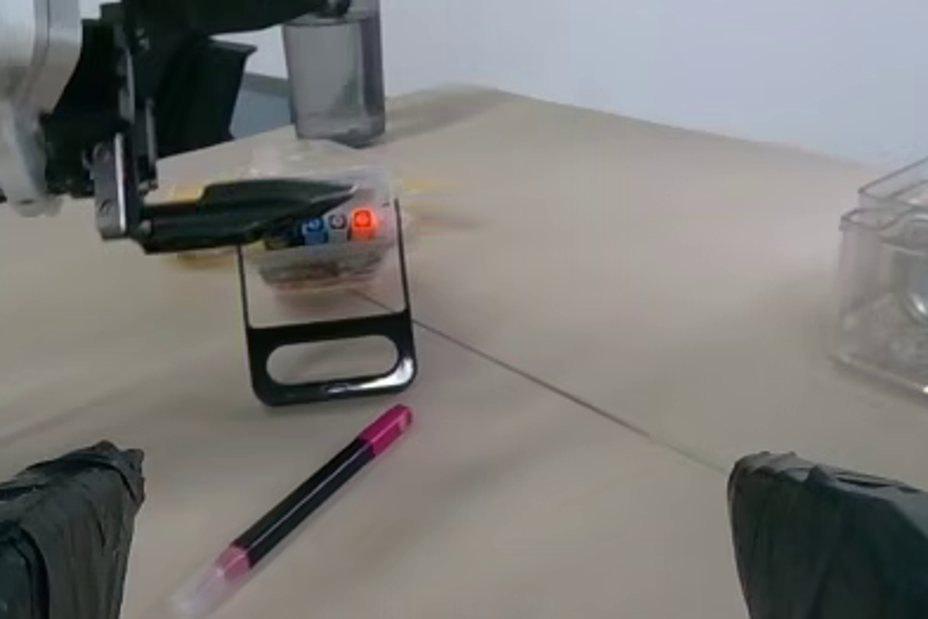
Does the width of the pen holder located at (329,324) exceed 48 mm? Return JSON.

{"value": true}

